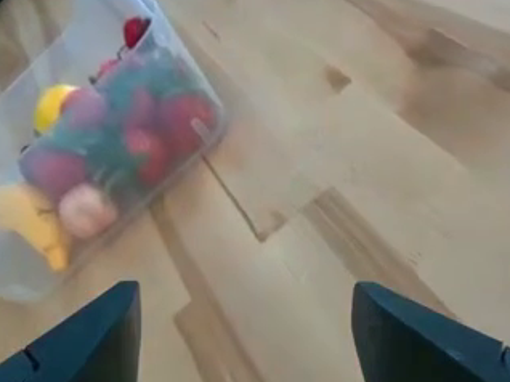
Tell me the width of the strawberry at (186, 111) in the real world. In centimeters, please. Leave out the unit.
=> 3
